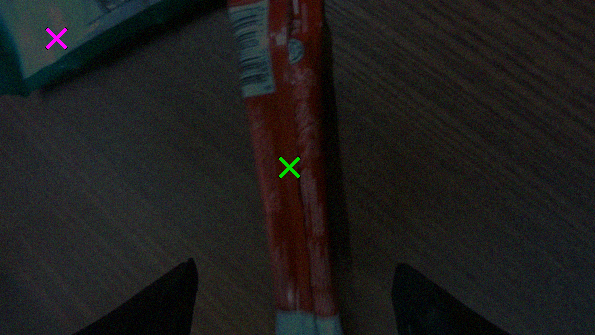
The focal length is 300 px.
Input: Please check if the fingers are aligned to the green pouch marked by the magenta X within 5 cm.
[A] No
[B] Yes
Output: A
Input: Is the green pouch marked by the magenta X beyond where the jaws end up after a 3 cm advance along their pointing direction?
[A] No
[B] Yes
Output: B
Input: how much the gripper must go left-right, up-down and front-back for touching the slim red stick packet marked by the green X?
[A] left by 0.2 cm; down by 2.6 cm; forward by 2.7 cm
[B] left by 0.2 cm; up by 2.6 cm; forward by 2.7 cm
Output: B
